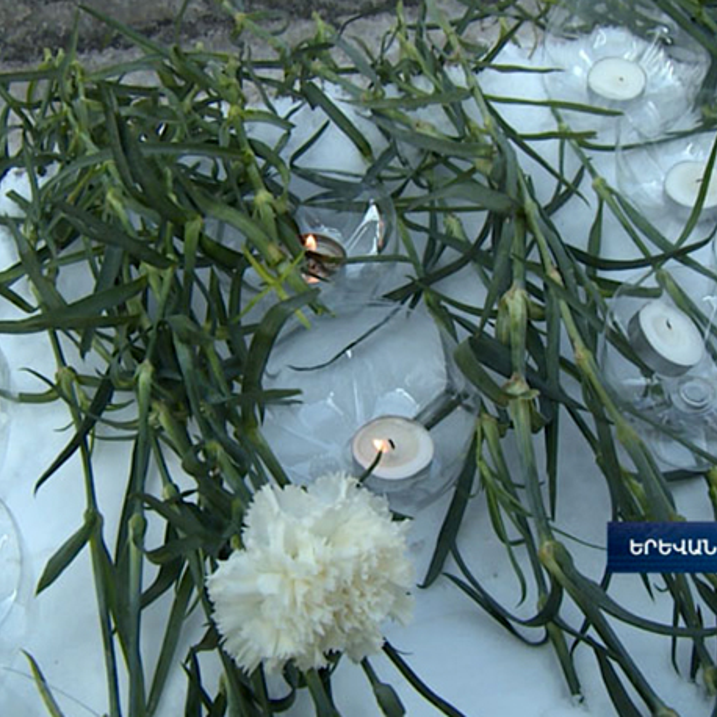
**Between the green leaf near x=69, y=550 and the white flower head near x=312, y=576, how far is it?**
Roughly 135 mm

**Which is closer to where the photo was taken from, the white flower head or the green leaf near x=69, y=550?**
The white flower head

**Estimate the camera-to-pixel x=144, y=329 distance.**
Roughly 741 mm

